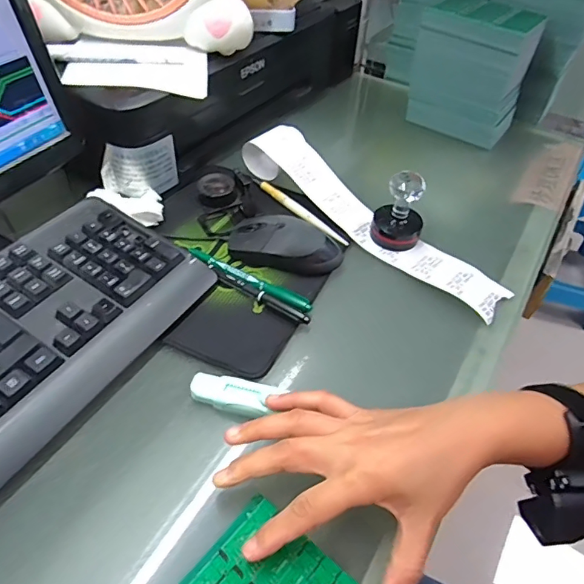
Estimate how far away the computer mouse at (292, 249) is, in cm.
47.3
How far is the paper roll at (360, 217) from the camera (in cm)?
51.4
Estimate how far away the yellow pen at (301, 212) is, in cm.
53.5
